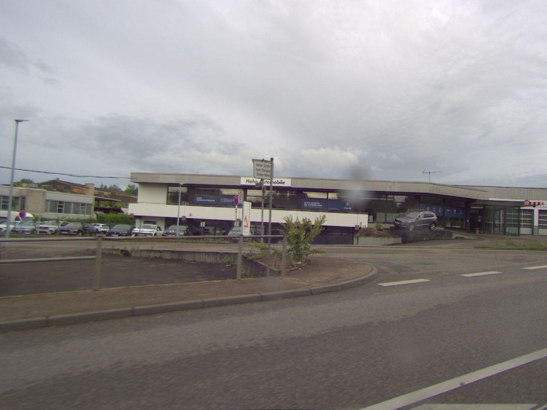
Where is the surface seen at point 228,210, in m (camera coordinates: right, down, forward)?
(-4.70, 0.57, 35.18)

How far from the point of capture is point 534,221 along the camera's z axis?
4045 centimetres

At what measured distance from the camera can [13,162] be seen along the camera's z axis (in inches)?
670

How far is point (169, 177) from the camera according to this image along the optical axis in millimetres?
36503

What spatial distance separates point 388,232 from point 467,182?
64.2 ft

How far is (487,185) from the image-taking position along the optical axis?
4148cm

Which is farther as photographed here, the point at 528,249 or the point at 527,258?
the point at 528,249

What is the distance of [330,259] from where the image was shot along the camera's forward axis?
10.2m

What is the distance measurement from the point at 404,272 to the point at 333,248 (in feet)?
23.7

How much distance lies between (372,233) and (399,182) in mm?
6829

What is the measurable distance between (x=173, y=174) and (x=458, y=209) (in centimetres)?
3101

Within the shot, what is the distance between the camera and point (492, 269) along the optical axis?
8.94 m

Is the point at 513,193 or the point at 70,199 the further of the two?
the point at 70,199

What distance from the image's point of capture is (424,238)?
29382 mm

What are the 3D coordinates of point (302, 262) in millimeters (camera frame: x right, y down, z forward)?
(751, 1432, 8731)

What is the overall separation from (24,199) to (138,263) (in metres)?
57.0

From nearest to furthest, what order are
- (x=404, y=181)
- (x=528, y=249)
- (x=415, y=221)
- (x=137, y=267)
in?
(x=137, y=267)
(x=528, y=249)
(x=415, y=221)
(x=404, y=181)

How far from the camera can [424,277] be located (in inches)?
302

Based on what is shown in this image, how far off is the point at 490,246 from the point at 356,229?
14.3m

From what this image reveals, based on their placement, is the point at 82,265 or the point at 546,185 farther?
the point at 546,185

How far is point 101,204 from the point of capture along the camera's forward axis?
7803 cm

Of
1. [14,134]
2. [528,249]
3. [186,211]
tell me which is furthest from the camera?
[186,211]

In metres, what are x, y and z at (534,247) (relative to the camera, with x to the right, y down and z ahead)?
(12.43, 1.93, 15.67)
